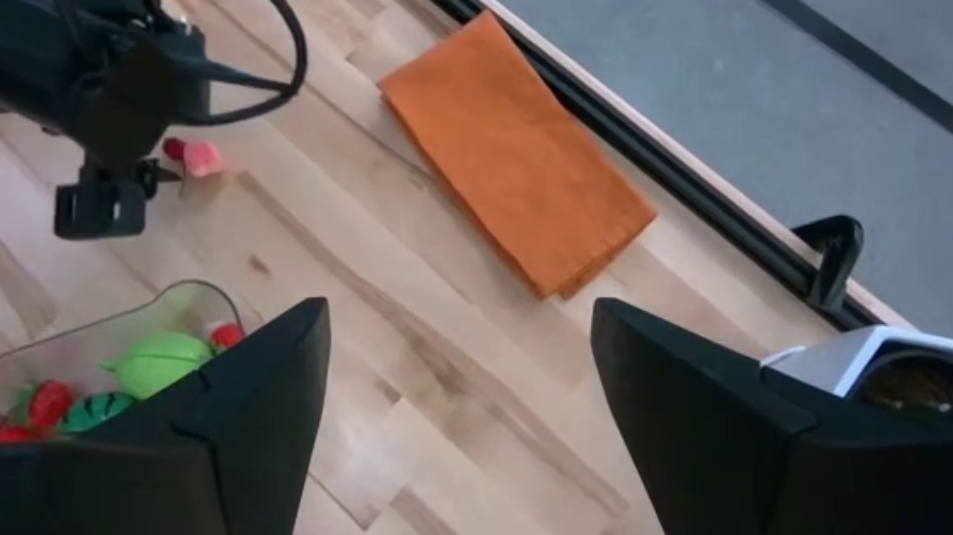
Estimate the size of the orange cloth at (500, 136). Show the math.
Actual size ≈ 22.8 cm
Opposite edges: (432, 51), (604, 265)
Apparent size = √((604 - 432)² + (265 - 51)²) = 275 px
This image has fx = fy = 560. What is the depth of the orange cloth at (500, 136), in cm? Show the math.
Depth = focal length × actual size / apparent size = 560 × 22.8 / 275 = 46.4 cm
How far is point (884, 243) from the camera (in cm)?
136.7
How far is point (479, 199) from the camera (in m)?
0.450
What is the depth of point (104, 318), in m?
0.432
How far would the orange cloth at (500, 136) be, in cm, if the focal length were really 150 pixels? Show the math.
Depth = focal length × actual size / apparent size = 150 × 22.8 / 275 = 12.4 cm
